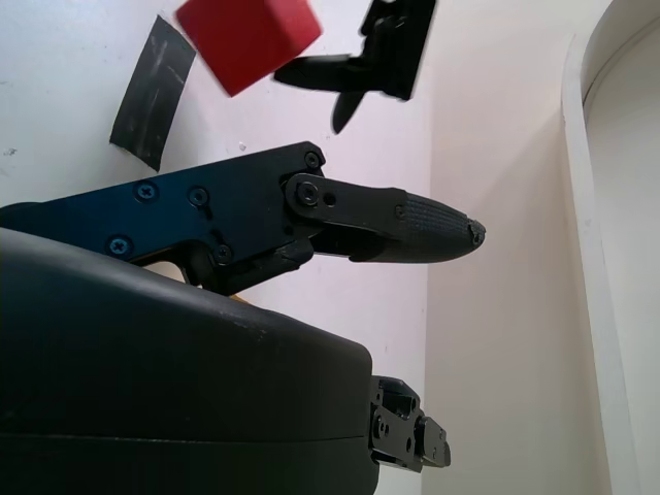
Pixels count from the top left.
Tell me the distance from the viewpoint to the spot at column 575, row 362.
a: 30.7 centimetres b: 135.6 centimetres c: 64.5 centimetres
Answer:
c
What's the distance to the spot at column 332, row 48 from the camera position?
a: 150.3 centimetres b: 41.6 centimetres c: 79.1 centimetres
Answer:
b
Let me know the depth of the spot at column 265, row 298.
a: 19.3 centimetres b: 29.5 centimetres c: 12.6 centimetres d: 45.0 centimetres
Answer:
b
